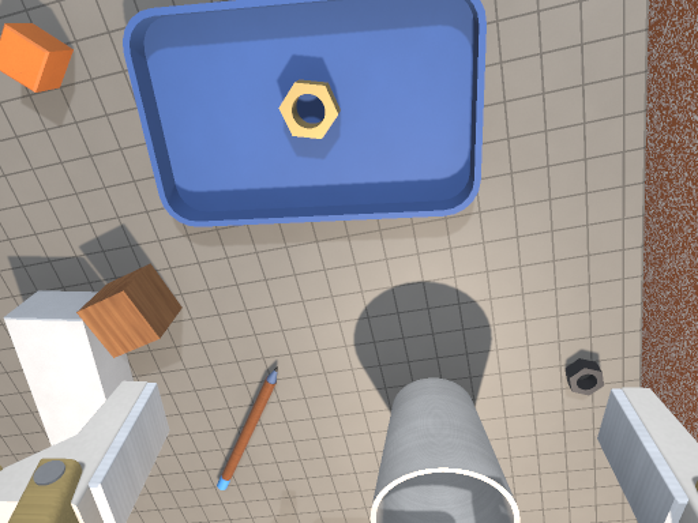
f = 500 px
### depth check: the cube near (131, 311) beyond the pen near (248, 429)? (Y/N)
N

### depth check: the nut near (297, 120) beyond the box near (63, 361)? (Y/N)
N

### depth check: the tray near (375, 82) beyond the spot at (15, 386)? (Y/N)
N

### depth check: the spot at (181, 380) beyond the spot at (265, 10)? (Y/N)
Y

